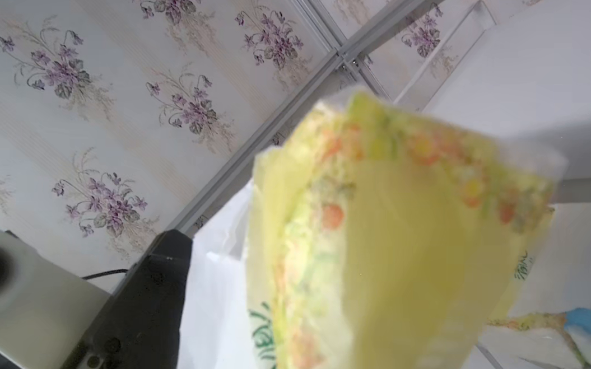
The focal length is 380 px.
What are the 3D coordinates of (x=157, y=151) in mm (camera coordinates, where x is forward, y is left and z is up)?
(763, 253, 52)

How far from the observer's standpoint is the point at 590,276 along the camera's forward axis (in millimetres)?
219

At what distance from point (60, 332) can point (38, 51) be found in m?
0.66

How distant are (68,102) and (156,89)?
143mm

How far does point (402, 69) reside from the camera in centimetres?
79.9

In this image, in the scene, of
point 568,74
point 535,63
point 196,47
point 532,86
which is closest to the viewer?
point 568,74

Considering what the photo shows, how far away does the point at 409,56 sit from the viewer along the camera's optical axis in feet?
2.50

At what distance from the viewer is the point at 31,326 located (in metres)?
0.18

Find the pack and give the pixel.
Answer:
(384,284)

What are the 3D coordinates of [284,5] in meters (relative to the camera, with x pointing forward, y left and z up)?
(0.858, 0.014, 0.345)

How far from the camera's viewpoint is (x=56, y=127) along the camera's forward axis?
714 millimetres

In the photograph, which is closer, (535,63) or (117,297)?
(117,297)

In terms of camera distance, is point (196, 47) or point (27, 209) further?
point (196, 47)

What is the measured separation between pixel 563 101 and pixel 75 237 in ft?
2.48

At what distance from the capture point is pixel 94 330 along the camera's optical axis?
0.625ft

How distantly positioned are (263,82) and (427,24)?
342 mm

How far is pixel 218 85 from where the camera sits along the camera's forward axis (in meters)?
0.81

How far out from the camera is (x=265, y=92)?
836 mm
